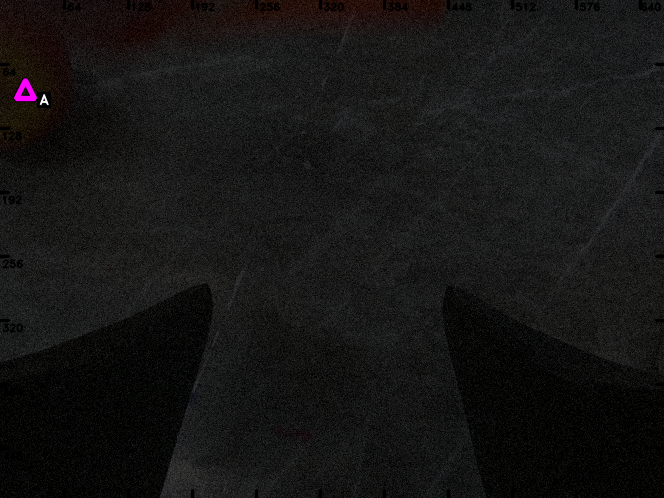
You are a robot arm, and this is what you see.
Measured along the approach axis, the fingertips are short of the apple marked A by 88 mm.
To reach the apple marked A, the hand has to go left.
